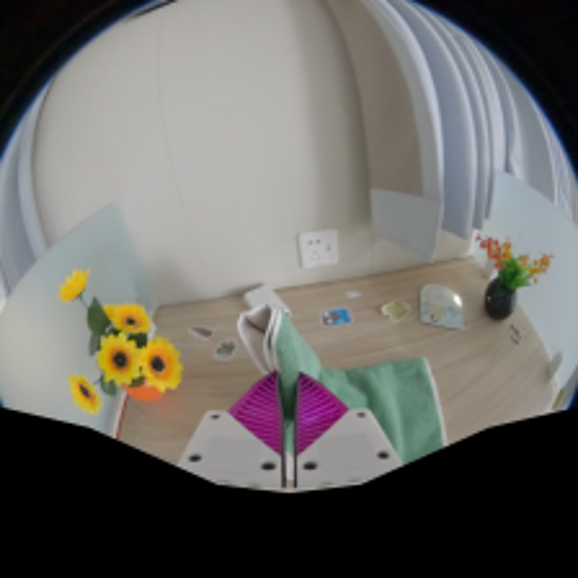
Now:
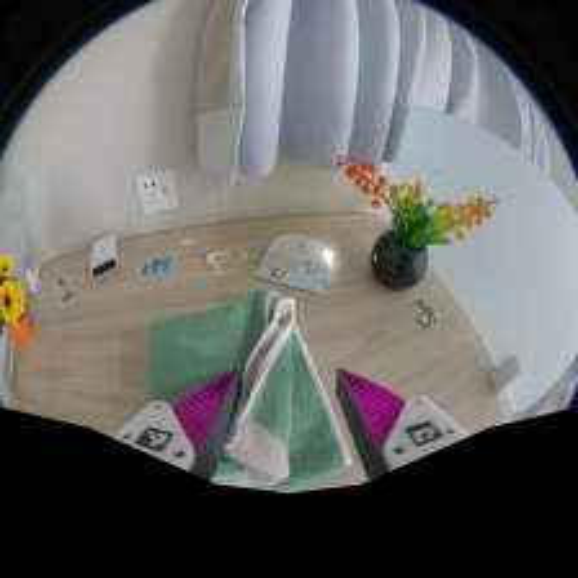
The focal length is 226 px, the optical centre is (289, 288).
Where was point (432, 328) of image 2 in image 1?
[519, 343]
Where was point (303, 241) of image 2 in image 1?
[439, 290]
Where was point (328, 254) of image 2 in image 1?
[457, 298]
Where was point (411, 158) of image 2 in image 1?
[499, 216]
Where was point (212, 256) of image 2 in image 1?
[385, 308]
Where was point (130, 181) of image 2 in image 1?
[292, 237]
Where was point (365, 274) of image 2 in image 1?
[481, 311]
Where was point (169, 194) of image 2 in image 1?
[331, 251]
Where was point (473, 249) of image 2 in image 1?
[539, 284]
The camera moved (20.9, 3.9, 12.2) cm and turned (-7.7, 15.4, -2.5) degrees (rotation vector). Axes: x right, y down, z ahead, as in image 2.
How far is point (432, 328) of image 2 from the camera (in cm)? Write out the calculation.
In image 1: (519, 343)
Lens distortion: too large to triangulate
Depth by eye: about 31.0 cm
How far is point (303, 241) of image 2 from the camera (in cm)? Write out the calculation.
In image 1: (439, 290)
Lens distortion: too large to triangulate
Depth by eye: about 43.4 cm
